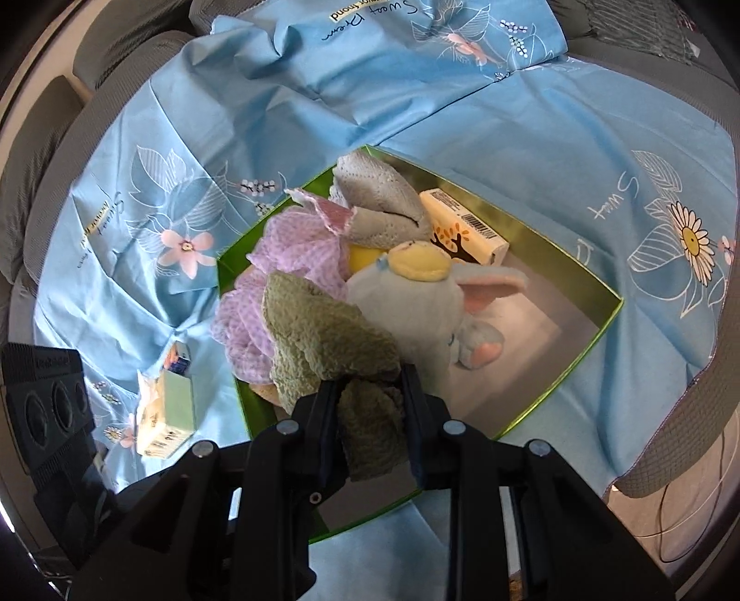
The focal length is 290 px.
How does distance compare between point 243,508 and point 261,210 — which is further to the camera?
point 261,210

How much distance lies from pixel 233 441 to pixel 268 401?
5.00 inches

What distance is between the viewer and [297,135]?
35.3cm

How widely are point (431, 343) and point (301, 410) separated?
0.060 metres

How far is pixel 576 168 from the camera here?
0.198m

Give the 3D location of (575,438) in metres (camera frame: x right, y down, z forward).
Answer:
(0.130, 0.088, 0.132)

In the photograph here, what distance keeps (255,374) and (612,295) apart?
0.203 meters

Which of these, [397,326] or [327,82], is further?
[327,82]

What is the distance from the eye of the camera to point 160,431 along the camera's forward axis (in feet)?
0.828

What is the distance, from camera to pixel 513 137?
0.255 m

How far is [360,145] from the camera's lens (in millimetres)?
388

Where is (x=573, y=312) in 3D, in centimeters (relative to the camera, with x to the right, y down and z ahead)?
(12.4, 0.6, 14.2)

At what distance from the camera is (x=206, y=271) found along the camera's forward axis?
37.3 cm

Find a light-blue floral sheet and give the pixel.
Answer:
(532, 139)

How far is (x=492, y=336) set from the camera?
166 millimetres

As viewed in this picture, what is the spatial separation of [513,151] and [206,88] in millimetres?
387

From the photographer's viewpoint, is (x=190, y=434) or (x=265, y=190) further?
(x=265, y=190)

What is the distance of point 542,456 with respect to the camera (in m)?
0.061
